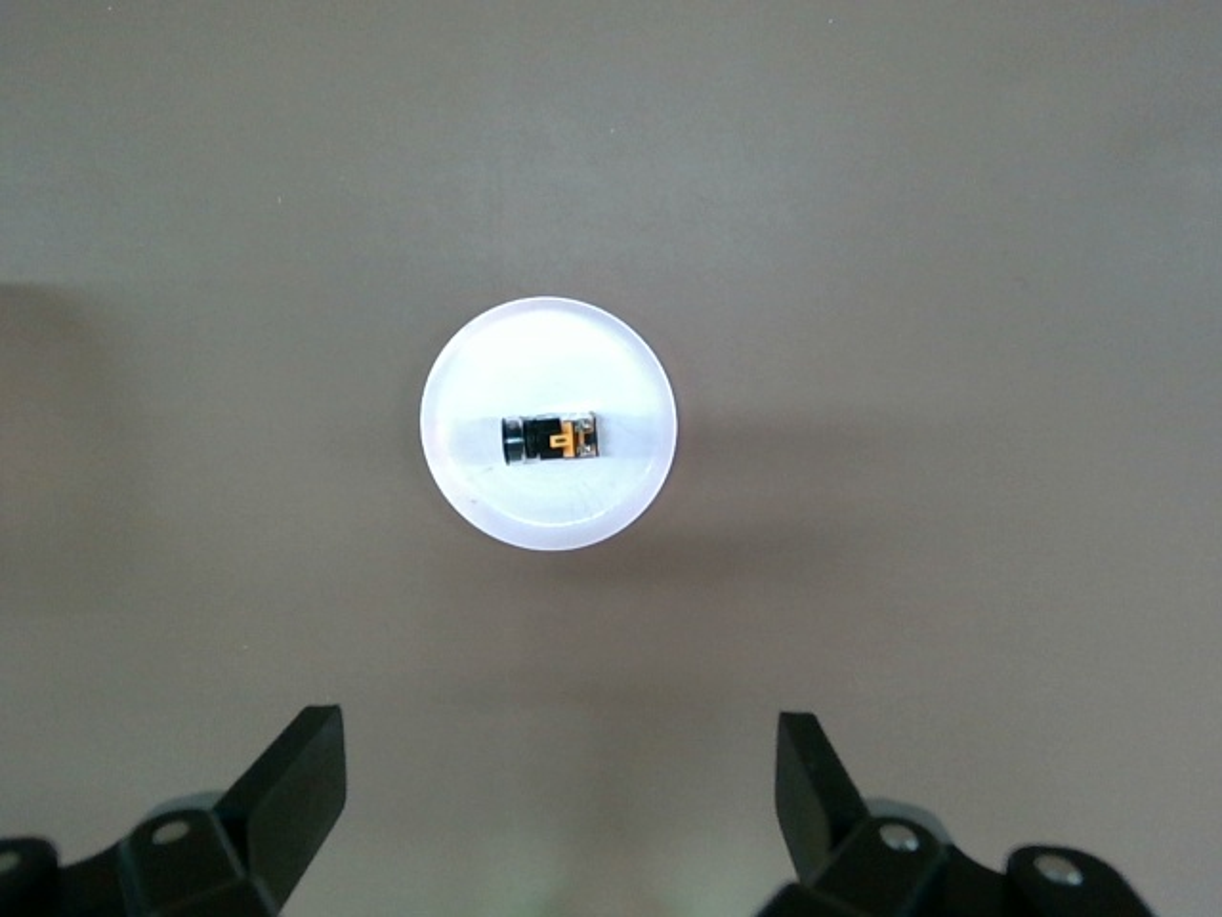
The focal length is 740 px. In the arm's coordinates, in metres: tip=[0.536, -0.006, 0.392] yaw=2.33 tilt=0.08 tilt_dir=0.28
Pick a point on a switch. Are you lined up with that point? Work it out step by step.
Switch: at (552, 440)
Where the gripper would land: (615, 443)
Offset right in the image ~ -0.043 m
Offset up in the image ~ 0.009 m
Image right, in the arm's axes = (cos(yaw), sin(yaw)) = (cos(2.33), sin(2.33)) = (-0.688, 0.725)
Image up, in the arm's axes = (-sin(yaw), cos(yaw)) = (-0.725, -0.688)
Move = offset right * image right + offset up * image up = -0.043 * (-0.688, 0.725) + 0.009 * (-0.725, -0.688) = (0.023, -0.037) m
New position = tip + move = (0.536, -0.006) + (0.023, -0.037) = (0.559, -0.043) m
Length of the move = sqrt(0.023**2 + (-0.037)**2) = 0.044 m
Lined up (within 0.02 m)? 0.044 >= 0.02, so no
